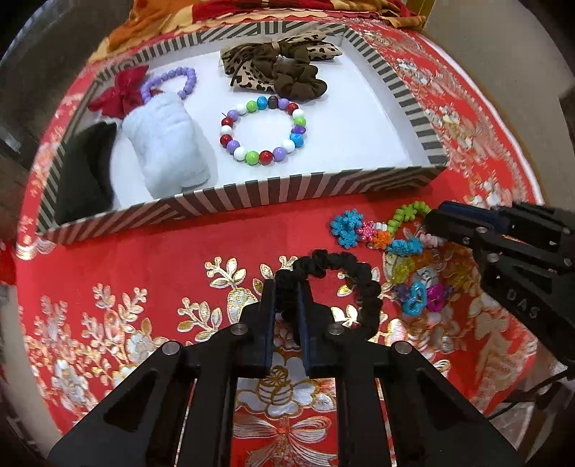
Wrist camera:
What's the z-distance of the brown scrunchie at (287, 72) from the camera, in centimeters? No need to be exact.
15cm
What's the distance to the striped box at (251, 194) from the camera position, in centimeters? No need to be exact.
12cm
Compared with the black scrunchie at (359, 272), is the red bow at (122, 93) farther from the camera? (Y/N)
Y
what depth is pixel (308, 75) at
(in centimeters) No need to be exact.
15cm
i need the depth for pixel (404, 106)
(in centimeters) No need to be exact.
15cm
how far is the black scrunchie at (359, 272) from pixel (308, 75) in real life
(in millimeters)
164mm
